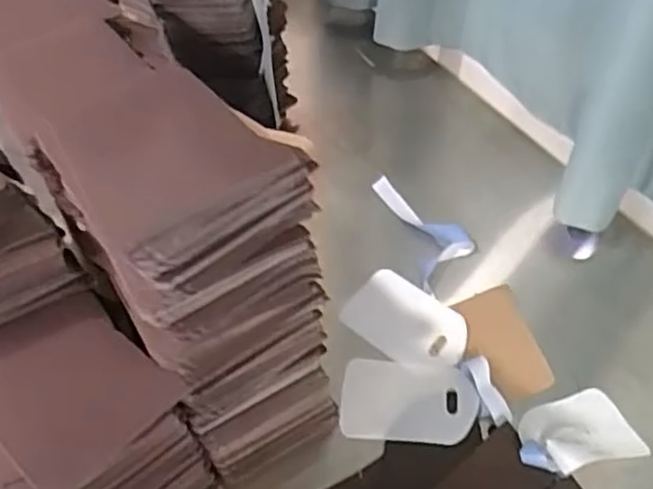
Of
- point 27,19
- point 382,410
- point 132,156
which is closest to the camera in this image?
point 132,156

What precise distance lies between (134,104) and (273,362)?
0.643 ft

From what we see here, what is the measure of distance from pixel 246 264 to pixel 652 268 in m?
0.514

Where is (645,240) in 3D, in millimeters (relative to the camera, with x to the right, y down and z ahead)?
(348, -6, 734)

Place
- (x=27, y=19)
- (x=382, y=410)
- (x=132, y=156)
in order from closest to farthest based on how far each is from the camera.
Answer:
(x=132, y=156) → (x=27, y=19) → (x=382, y=410)

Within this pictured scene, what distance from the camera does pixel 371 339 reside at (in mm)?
643

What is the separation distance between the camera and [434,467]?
56.1cm

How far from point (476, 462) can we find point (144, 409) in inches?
10.86

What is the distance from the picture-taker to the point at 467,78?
3.011 feet

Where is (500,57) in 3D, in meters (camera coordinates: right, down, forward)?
(0.259, -0.279, 0.987)

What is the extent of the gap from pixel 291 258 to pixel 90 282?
15.3 cm

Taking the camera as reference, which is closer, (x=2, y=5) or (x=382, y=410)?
(x=2, y=5)

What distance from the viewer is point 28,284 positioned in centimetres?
46.6

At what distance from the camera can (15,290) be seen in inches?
18.28

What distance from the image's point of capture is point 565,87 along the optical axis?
969 millimetres

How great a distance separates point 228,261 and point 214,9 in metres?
0.327

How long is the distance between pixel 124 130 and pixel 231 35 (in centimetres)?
29.9

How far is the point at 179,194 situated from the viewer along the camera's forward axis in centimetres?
35.2

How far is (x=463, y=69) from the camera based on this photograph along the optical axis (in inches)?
35.91

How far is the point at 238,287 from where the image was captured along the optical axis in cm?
41.1

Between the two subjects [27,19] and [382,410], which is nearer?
[27,19]

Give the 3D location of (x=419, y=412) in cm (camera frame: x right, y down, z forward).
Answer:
(8.2, 14.0, 59.8)
